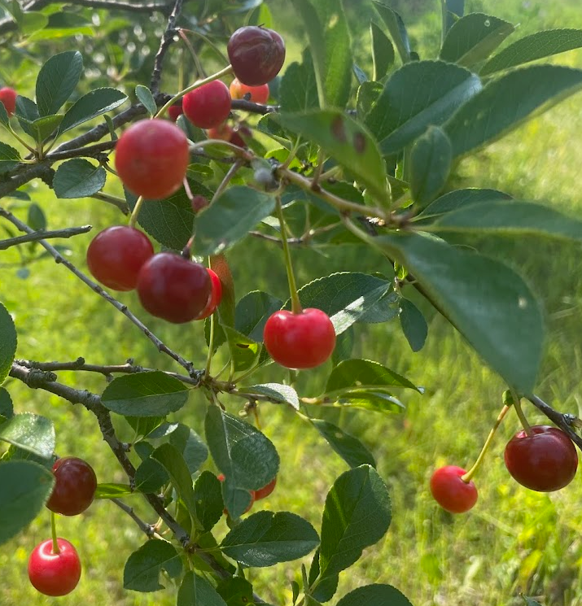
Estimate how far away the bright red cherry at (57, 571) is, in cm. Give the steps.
Endpoints: (57, 538), (57, 597)
Physical span ≈ 2.0 cm
Apparent span = 597 - 538 = 59 px
Focal length ≈ 1170 px
Depth = focal length · physical span / apparent span = 1170 · 2.0 / 59 = 39.7 cm
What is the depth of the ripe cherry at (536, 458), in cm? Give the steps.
Endpoints: (504, 458), (578, 458)
Physical span ≈ 2.3 cm
Apparent span = 578 - 504 = 74 px
Depth = focal length · physical span / apparent span = 1170 · 2.3 / 74 = 36.4 cm
